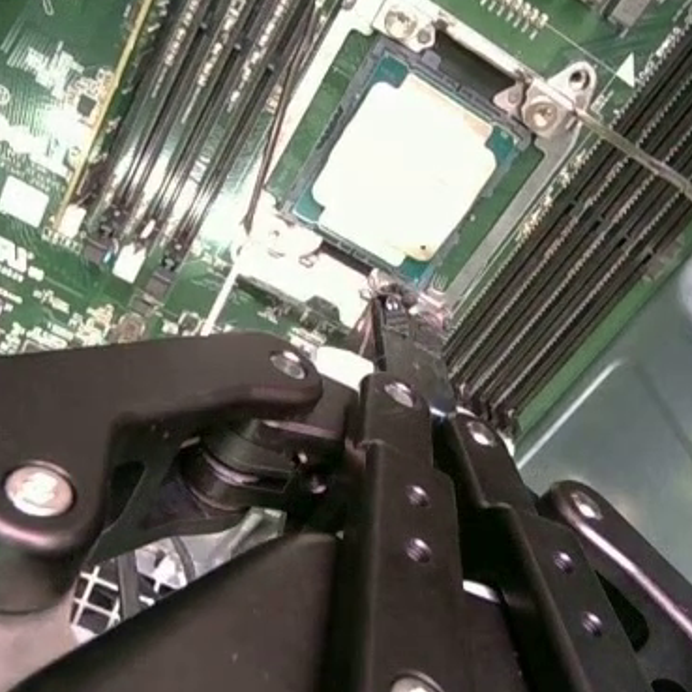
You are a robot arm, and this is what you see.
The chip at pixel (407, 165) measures 4.2 cm across.
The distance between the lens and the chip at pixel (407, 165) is 21.0 cm.
